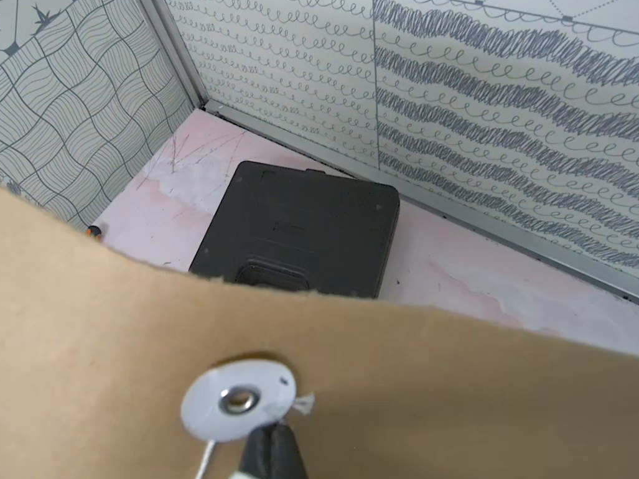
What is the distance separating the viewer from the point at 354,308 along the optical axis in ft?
0.276

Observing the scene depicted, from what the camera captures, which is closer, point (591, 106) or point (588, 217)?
point (591, 106)

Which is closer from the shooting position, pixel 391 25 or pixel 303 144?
pixel 391 25

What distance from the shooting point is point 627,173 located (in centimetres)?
42.9

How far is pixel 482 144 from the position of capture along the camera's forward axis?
497 mm

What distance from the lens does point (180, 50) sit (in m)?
0.695

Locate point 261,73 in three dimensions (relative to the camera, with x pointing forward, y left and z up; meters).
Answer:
(0.632, 0.094, 0.242)

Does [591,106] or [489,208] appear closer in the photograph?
[591,106]

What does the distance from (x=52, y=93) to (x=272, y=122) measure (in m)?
0.350

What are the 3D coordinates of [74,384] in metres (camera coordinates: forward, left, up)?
(0.082, 0.051, -0.028)

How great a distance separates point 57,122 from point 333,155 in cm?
43.3

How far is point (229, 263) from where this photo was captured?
1.697 feet

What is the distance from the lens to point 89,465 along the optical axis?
8.7 centimetres

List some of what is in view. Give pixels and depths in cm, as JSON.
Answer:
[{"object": "black box", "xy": [300, 231], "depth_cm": 52.5}]

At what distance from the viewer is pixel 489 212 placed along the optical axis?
22.88 inches

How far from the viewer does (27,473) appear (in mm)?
90

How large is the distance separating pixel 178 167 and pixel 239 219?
22.3 cm

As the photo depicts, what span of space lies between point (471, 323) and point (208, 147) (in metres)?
0.676
